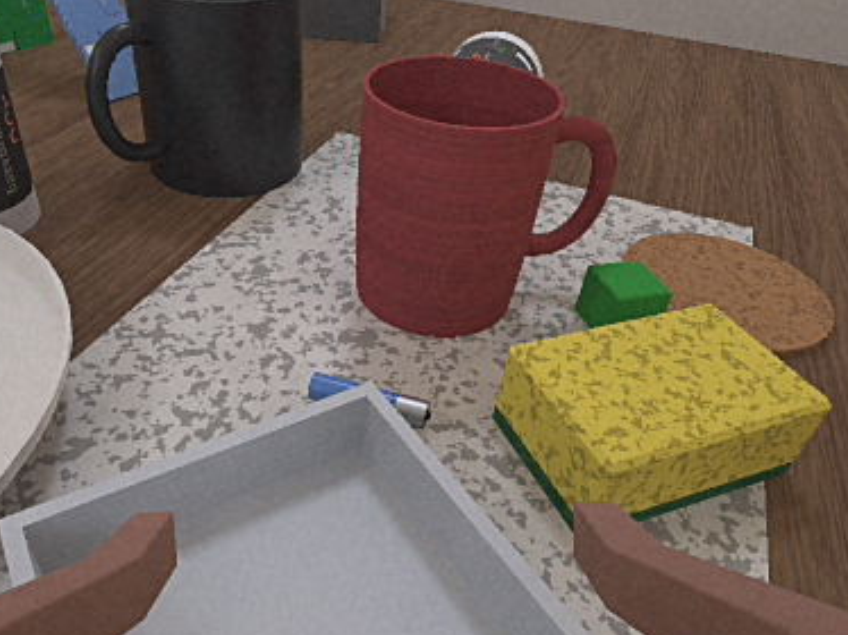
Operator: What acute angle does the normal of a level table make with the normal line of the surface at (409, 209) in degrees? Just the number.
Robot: 89
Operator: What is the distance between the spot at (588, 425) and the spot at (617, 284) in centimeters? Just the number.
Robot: 10.0
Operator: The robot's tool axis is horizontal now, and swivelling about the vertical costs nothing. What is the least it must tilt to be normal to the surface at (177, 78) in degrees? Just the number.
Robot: 0
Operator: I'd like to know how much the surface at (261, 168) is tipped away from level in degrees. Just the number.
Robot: 90
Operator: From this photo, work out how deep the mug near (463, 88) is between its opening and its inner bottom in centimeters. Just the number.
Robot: 8.7
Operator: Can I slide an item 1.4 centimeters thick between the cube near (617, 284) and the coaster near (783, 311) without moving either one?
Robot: No.
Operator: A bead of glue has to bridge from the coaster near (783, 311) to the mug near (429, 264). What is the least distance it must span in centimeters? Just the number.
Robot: 3.6
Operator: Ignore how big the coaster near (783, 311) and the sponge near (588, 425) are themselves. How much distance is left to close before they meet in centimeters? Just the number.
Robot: 2.5
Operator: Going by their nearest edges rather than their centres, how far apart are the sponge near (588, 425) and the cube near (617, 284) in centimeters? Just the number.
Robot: 2.0
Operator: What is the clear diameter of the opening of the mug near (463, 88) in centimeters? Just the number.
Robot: 7.2
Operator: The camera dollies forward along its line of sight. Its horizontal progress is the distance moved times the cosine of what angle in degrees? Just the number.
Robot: 37
